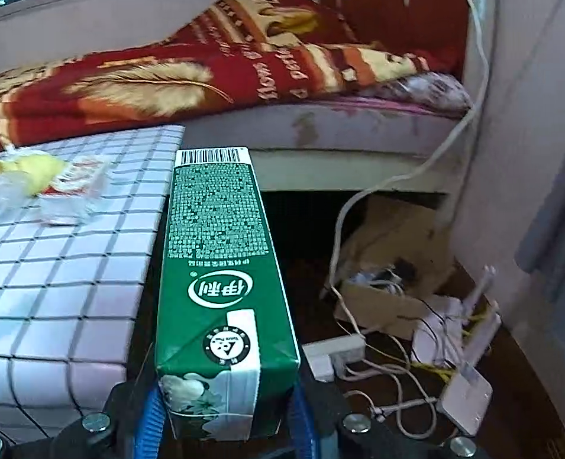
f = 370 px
[request] Length of the straight line joining point (86, 50) and point (382, 118)? Answer in millimeters. Roughly is fine.
[reply] about 1847 millimeters
[request] At which pixel can you see a green carton, and how far away, in millimeters?
[reply] (219, 278), 107 millimeters
[request] Is point (400, 443) set back farther from the camera than point (487, 28)?
[reply] no
